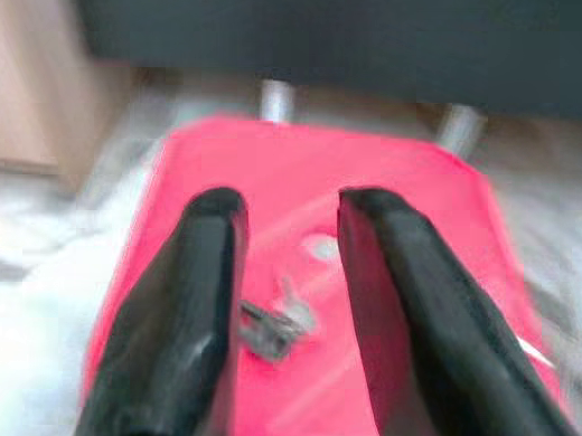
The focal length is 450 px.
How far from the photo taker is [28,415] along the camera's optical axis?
1.987ft

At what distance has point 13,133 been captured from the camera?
755 mm

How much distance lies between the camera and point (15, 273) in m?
0.749

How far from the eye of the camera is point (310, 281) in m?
0.279

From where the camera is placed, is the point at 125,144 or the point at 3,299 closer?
the point at 3,299

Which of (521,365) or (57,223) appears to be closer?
(521,365)

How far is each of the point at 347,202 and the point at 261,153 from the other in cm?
27.1

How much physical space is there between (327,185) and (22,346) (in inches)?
23.20

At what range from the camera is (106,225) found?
0.843 m

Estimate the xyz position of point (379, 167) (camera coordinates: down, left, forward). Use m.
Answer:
(-0.041, -0.071, 0.367)

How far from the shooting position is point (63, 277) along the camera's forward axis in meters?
0.757

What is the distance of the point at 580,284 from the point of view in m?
0.905

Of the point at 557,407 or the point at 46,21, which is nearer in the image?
the point at 557,407

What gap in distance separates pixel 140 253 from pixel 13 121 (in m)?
0.608

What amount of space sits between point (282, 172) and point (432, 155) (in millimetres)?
135

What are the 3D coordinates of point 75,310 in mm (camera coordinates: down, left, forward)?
(151, 352, 720)

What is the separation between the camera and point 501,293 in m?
0.304
